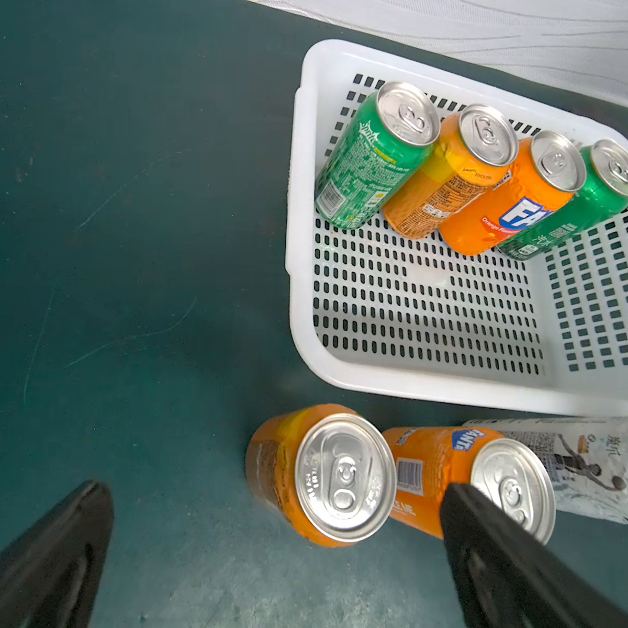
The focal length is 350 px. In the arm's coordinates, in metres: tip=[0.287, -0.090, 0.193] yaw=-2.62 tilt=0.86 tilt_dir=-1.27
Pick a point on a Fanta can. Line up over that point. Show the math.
Fanta can: at (472, 456)
Where the gripper would land: (216, 468)
Error right in the image ~ 0.130 m
Error up in the image ~ 0.008 m
Image right, in the arm's axes = (cos(yaw), sin(yaw)) = (cos(-2.62), sin(-2.62)) = (-0.867, -0.498)
Image up, in the arm's axes = (-sin(yaw), cos(yaw)) = (0.498, -0.867)
Move = error right * image right + error up * image up = 0.130 * (-0.867, -0.498) + 0.008 * (0.498, -0.867) = (-0.109, -0.072) m
Goal = tip + move = (0.287, -0.090) + (-0.109, -0.072) = (0.178, -0.162) m
Length of the move = sqrt((-0.109)**2 + (-0.072)**2) = 0.131 m
Lined up before moving (within 0.02 m)? 0.131 >= 0.02, so no
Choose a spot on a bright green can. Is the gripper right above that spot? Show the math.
Bright green can: at (392, 132)
Where the gripper would land: (216, 468)
Error right in the image ~ 0.100 m
Error up in the image ~ 0.206 m
Image right, in the arm's axes = (cos(yaw), sin(yaw)) = (cos(-2.62), sin(-2.62)) = (-0.867, -0.498)
Image up, in the arm's axes = (-sin(yaw), cos(yaw)) = (0.498, -0.867)
Move = error right * image right + error up * image up = 0.100 * (-0.867, -0.498) + 0.206 * (0.498, -0.867) = (0.016, -0.228) m
Goal = tip + move = (0.287, -0.090) + (0.016, -0.228) = (0.303, -0.318) m
Length of the move = sqrt(0.016**2 + (-0.228)**2) = 0.229 m
Lined up (within 0.02 m)? 0.229 >= 0.02, so no
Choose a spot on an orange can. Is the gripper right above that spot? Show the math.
Orange can: at (546, 175)
Where the gripper would land: (216, 468)
Error right in the image ~ 0.235 m
Error up in the image ~ 0.198 m
Image right, in the arm's axes = (cos(yaw), sin(yaw)) = (cos(-2.62), sin(-2.62)) = (-0.867, -0.498)
Image up, in the arm's axes = (-sin(yaw), cos(yaw)) = (0.498, -0.867)
Move = error right * image right + error up * image up = 0.235 * (-0.867, -0.498) + 0.198 * (0.498, -0.867) = (-0.105, -0.289) m
Goal = tip + move = (0.287, -0.090) + (-0.105, -0.289) = (0.182, -0.379) m
Length of the move = sqrt((-0.105)**2 + (-0.289)**2) = 0.307 m
Lined up (within 0.02 m)? 0.307 >= 0.02, so no
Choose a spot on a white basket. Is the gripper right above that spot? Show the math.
White basket: at (570, 332)
Where the gripper would land: (216, 468)
Error right in the image ~ 0.341 m
Error up in the image ~ 0.111 m
Image right, in the arm's axes = (cos(yaw), sin(yaw)) = (cos(-2.62), sin(-2.62)) = (-0.867, -0.498)
Image up, in the arm's axes = (-sin(yaw), cos(yaw)) = (0.498, -0.867)
Move = error right * image right + error up * image up = 0.341 * (-0.867, -0.498) + 0.111 * (0.498, -0.867) = (-0.240, -0.266) m
Goal = tip + move = (0.287, -0.090) + (-0.240, -0.266) = (0.047, -0.356) m
Length of the move = sqrt((-0.240)**2 + (-0.266)**2) = 0.358 m
Lined up (within 0.02 m)? 0.358 >= 0.02, so no
